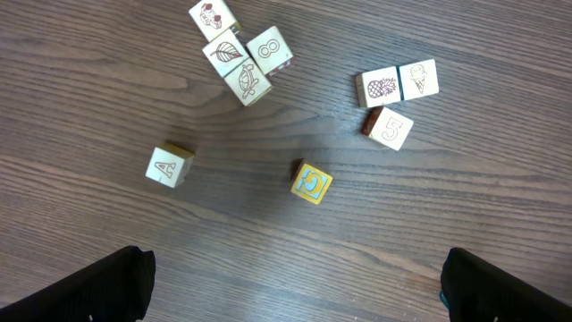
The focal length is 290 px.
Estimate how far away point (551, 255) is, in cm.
30.4
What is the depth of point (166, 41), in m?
0.277
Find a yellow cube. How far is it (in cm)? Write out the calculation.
Location: (313, 180)
Edges: (295, 176), (325, 191)
Size in the image = sqrt((325 - 295)^2 + (191 - 176)^2) = 34 px
Physical size ≈ 3.1 cm
Depth = focal length * physical size / size in the image = 290 * 3.1 / 34 = 26.4 cm
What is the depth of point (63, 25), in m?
0.277
